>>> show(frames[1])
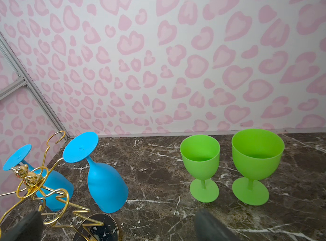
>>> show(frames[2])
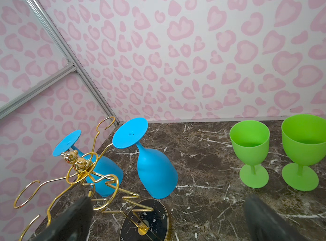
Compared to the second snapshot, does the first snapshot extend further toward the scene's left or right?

right

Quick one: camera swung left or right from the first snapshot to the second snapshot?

left

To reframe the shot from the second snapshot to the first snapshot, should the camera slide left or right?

right

